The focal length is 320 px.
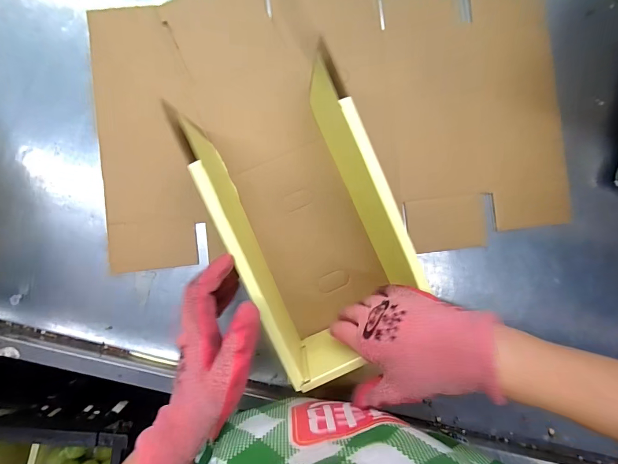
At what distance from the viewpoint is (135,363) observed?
375 mm

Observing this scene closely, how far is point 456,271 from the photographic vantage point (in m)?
0.404

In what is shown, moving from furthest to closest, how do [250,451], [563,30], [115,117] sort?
[563,30]
[115,117]
[250,451]

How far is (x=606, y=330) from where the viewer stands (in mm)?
410

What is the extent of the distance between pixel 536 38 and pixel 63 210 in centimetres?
60.8

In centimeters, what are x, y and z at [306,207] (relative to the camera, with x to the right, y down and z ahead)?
(-0.3, -3.1, 39.5)

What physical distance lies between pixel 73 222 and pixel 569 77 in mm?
694

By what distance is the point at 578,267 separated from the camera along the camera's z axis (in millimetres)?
407

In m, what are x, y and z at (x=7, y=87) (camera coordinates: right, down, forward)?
(-0.365, -0.174, 0.384)

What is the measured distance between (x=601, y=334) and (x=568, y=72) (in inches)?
14.31

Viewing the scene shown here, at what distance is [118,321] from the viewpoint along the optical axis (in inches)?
15.06

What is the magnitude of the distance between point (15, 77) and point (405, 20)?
485mm

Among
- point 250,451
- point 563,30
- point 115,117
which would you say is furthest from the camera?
point 563,30

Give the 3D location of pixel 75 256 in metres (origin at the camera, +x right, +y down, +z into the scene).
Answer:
(-0.280, 0.029, 0.381)

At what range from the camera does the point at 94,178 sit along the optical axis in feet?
1.254

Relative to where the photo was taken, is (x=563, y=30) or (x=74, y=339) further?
(x=563, y=30)

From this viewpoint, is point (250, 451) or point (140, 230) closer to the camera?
point (250, 451)

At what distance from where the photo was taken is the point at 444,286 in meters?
0.401

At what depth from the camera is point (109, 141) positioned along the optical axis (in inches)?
14.99

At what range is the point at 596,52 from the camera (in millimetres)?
429

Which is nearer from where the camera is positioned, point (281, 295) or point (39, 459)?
point (281, 295)

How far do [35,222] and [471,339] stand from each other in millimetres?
473

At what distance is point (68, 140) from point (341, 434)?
17.21 inches
